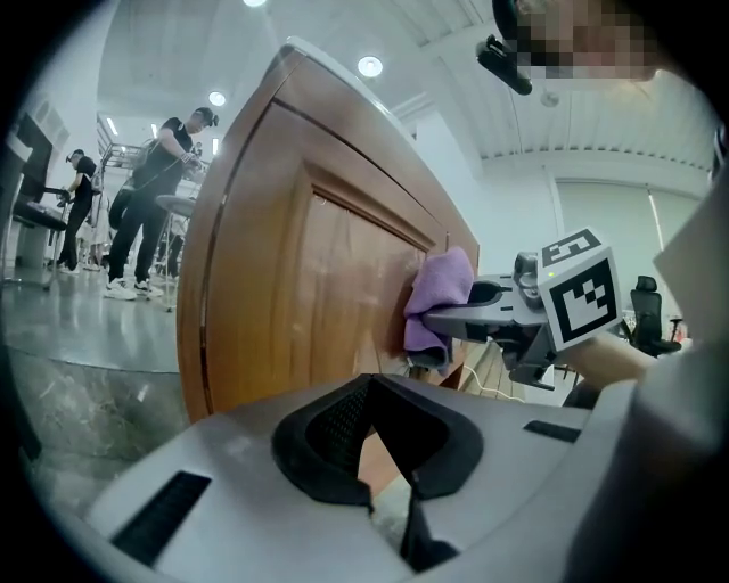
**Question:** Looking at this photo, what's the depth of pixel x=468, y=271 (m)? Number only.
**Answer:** 0.176

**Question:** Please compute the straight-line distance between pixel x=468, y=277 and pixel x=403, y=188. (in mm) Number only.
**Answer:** 121

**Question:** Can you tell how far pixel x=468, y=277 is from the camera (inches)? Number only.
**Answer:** 6.9

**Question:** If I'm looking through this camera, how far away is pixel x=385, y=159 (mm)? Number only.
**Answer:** 144

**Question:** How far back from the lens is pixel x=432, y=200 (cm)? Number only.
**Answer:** 21.6

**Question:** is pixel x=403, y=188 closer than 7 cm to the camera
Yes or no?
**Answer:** no

